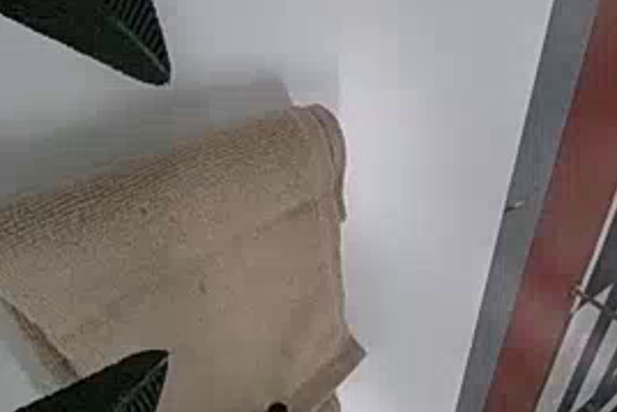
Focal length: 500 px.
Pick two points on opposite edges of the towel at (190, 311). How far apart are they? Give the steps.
Actual size ≈ 20.5 cm
Edges: (24, 327), (342, 298)
Size in pixels = √((342 − 24)² + (327 − 298)²) = 319 px
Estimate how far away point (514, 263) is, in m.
2.573
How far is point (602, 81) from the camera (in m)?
2.239
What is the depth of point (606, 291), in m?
3.954
